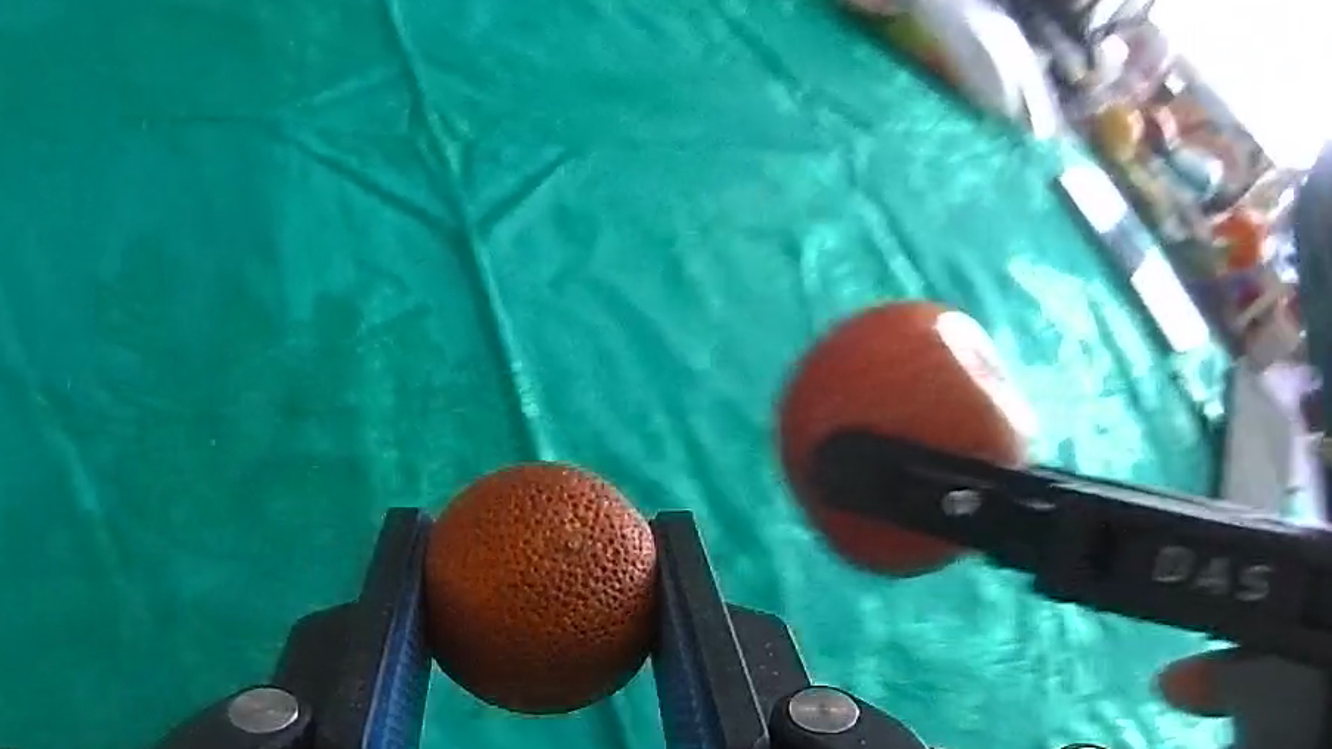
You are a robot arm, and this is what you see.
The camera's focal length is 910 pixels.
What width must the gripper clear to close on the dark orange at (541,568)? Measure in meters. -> 0.028 meters
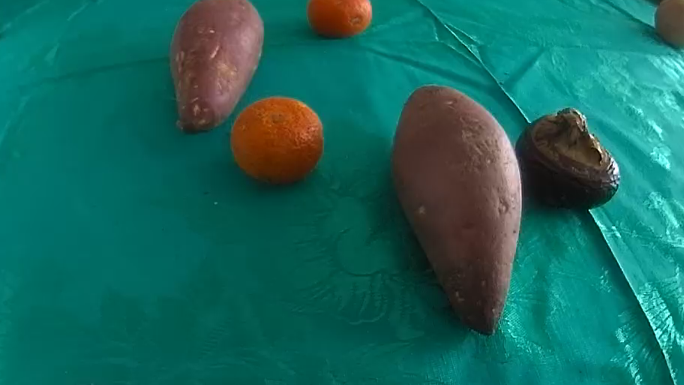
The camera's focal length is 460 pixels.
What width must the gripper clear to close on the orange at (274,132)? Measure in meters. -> 0.030 meters
